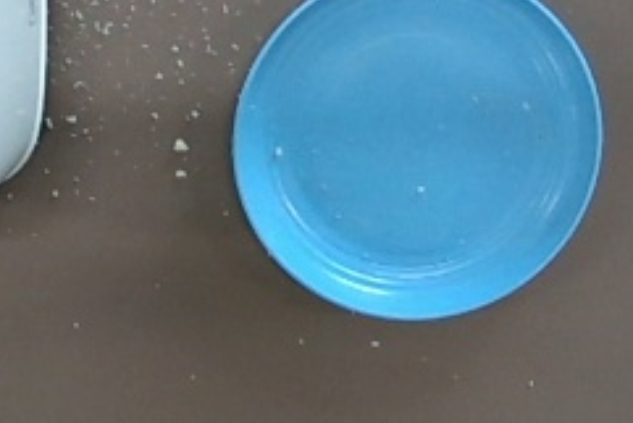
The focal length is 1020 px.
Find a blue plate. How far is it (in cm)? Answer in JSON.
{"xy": [421, 127], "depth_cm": 55.9}
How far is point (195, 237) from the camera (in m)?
0.58
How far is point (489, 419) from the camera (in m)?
0.61
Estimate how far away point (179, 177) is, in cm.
57.3
